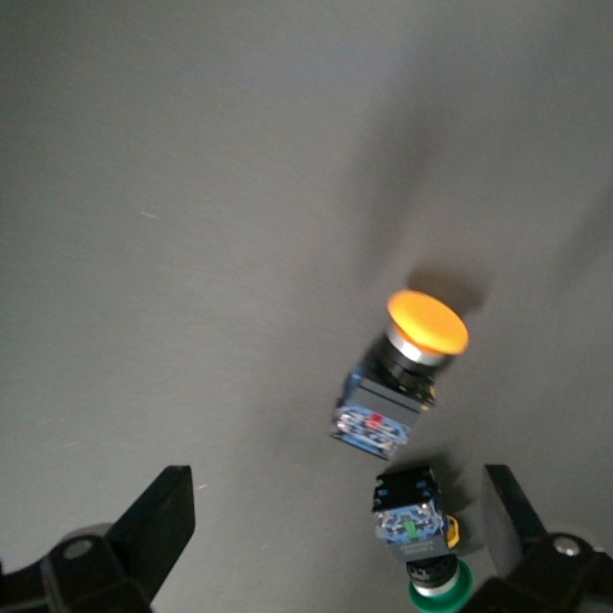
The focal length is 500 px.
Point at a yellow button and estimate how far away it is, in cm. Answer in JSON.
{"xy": [436, 328], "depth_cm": 22.1}
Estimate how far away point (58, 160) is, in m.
0.230
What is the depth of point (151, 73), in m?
0.212
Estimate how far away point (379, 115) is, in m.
0.212
